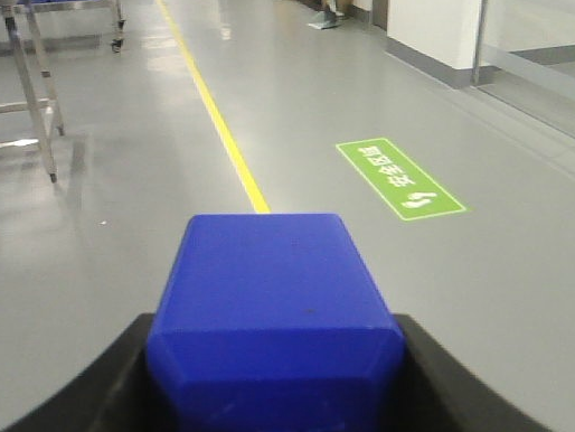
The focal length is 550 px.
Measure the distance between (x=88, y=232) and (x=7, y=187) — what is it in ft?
1.97

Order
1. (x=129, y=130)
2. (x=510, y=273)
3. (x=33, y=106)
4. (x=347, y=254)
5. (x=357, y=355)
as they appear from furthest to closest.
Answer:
1. (x=129, y=130)
2. (x=33, y=106)
3. (x=510, y=273)
4. (x=347, y=254)
5. (x=357, y=355)

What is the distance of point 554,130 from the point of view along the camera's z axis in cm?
274.9

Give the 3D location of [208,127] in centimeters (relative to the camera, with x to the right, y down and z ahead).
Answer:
(-41.6, -47.0, 291.0)

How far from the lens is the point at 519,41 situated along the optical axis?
9.592 ft

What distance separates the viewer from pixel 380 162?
97.89 inches

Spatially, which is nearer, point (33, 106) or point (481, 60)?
point (33, 106)

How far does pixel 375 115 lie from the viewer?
2.98 metres

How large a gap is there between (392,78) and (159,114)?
4.863ft

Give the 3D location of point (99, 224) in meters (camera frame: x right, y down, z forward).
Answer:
(-0.710, 0.032, 2.079)

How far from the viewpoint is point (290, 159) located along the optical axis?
253.3cm

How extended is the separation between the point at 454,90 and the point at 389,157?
1.07 meters

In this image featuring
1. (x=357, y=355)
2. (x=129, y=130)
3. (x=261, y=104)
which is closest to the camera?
(x=357, y=355)

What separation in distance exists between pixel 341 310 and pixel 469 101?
3.27 meters

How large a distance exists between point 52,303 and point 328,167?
127.8 cm

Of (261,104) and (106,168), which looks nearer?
(106,168)

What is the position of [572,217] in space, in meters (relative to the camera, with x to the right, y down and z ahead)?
(1.034, 0.006, 2.044)

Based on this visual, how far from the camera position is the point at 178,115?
305.8 centimetres

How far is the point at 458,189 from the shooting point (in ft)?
7.37

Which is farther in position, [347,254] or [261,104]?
[261,104]

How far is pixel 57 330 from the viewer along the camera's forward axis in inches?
62.01

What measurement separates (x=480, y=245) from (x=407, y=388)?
6.271 ft

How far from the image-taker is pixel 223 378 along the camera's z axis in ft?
0.30
